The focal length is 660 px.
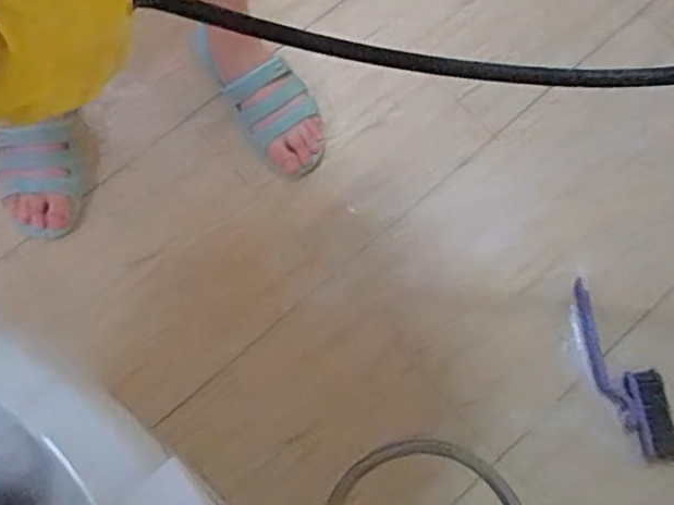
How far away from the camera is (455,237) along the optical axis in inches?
34.86

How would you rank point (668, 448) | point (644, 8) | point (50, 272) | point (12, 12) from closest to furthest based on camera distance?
1. point (12, 12)
2. point (668, 448)
3. point (50, 272)
4. point (644, 8)

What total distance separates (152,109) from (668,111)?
665mm

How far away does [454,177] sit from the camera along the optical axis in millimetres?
889

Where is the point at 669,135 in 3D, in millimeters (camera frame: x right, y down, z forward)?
(408, -144, 823)

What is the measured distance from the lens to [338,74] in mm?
901

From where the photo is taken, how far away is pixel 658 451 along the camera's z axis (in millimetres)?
776

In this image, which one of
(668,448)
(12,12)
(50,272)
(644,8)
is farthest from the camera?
(644,8)

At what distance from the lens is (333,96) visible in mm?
907

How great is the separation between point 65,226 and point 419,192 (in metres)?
0.468

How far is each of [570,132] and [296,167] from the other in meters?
0.361

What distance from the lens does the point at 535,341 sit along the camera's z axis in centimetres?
84.0

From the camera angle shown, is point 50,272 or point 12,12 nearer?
point 12,12

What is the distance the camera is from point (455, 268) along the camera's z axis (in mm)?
880

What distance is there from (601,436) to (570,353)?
0.341 ft

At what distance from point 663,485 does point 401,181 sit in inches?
19.04

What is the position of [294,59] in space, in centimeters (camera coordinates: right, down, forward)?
(-5.9, -26.7, 90.4)

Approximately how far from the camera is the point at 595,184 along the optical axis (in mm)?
870

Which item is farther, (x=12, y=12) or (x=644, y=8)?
(x=644, y=8)

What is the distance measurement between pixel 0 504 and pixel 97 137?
526mm

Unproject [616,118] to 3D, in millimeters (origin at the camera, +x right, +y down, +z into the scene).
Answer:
(354, -170, 845)

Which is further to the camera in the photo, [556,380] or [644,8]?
[644,8]

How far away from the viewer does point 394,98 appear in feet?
2.937
